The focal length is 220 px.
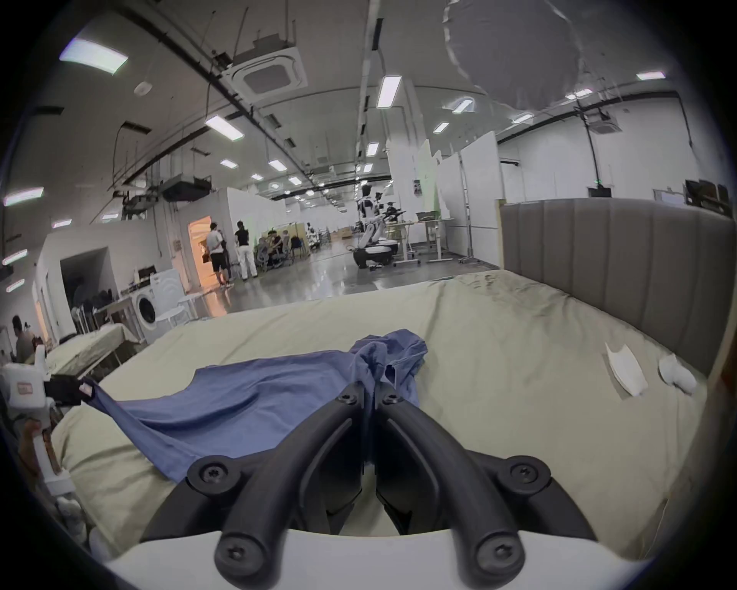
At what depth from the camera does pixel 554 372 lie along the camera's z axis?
0.310 meters

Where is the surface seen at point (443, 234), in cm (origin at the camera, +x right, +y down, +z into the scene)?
(156.8, -125.8, 426.3)

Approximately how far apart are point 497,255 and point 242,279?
249.51 inches

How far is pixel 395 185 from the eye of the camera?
5725 millimetres

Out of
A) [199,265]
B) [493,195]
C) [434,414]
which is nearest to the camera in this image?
[434,414]

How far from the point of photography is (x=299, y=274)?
4844 mm

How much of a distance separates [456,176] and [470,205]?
608mm

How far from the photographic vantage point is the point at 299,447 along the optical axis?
0.060 meters

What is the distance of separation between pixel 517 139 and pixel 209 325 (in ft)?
33.080

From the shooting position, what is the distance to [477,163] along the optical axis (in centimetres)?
239.5

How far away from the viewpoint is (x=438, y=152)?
356.1cm

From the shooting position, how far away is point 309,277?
4372 mm

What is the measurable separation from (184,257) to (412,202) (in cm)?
794.4

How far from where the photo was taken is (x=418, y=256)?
14.373 feet

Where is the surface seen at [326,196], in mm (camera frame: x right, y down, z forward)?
(-1523, -3604, 7390)

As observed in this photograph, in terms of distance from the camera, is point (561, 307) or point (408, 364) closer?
point (408, 364)

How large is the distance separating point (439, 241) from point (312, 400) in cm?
375.6

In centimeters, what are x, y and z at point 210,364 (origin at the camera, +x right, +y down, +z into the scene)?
(-49.4, 21.6, 54.8)

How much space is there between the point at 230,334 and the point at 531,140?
950.4 centimetres

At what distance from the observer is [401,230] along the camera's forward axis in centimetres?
429.3

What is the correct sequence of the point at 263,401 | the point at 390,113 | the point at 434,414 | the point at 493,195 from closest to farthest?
the point at 434,414 → the point at 263,401 → the point at 493,195 → the point at 390,113

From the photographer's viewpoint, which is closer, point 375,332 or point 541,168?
point 375,332

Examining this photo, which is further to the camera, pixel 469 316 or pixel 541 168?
pixel 541 168
